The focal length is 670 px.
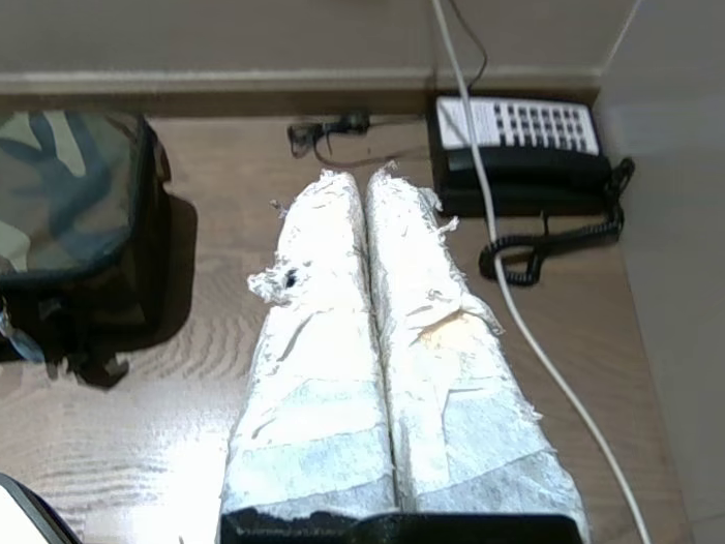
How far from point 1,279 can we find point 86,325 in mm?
101

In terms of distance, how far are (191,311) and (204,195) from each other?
0.523 ft

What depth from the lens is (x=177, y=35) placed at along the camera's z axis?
769mm

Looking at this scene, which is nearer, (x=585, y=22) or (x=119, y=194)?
(x=119, y=194)

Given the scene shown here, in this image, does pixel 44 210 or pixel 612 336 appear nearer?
pixel 44 210

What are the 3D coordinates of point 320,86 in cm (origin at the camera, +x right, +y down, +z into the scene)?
(-5.6, -24.0, 84.9)

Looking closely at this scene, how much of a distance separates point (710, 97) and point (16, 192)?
2.191 ft

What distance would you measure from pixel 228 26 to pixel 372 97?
0.701 ft

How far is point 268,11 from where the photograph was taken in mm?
745

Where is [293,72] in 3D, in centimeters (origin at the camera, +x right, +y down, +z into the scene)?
(-8.9, -25.5, 83.5)

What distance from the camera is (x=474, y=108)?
2.790 ft

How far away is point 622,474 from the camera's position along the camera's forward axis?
2.352ft

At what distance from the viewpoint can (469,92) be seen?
866 millimetres

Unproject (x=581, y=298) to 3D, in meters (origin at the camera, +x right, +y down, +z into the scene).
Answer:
(0.254, 0.030, 0.803)

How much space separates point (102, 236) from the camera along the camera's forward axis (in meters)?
0.61

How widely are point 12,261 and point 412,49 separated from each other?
51.5 cm

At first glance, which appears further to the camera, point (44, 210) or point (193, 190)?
point (193, 190)

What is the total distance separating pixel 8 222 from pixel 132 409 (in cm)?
24.0

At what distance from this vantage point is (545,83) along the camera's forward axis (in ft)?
2.86

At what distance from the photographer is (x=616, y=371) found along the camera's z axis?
76.5cm

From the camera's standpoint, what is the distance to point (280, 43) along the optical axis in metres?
0.79
